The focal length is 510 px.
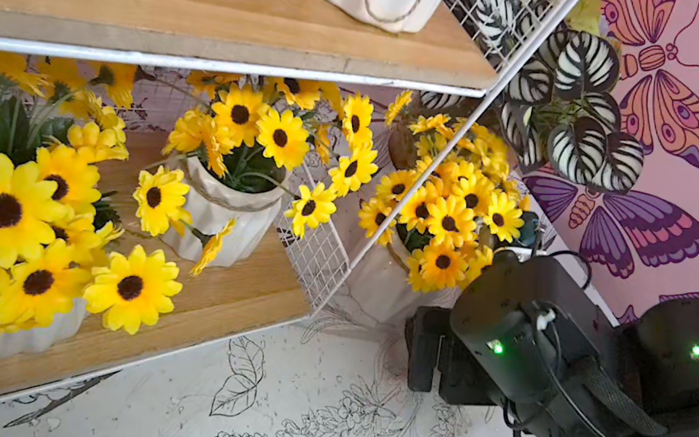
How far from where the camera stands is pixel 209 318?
0.388 metres

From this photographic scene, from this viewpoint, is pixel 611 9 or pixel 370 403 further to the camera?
pixel 611 9

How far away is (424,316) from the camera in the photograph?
0.414 m

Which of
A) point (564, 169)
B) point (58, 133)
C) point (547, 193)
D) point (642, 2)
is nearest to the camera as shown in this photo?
point (58, 133)

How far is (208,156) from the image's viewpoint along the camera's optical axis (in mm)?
317

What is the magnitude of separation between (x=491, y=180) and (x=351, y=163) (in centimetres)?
17.7

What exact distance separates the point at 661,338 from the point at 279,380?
0.267 m

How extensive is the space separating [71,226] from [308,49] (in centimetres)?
12.9

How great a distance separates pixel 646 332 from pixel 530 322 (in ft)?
0.269

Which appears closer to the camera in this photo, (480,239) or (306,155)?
(306,155)

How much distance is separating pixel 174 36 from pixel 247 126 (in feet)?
0.543

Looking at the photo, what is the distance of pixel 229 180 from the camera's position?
14.60 inches

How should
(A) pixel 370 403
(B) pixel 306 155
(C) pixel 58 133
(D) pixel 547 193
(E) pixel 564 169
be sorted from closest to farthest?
(C) pixel 58 133, (B) pixel 306 155, (A) pixel 370 403, (E) pixel 564 169, (D) pixel 547 193

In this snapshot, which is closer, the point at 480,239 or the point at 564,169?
the point at 480,239

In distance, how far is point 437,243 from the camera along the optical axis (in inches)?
16.03

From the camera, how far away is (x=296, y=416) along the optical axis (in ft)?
1.275

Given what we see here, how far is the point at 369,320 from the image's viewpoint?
47.9cm

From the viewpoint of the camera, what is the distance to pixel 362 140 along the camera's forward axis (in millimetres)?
346

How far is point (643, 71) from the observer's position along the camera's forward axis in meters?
0.683

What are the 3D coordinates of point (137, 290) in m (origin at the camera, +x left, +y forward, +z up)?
(0.094, 0.236, -0.030)

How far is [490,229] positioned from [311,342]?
6.87 inches

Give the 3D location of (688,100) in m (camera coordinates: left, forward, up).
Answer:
(-0.442, 0.646, 0.144)

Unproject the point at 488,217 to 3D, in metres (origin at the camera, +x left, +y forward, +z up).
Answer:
(-0.115, 0.417, 0.000)
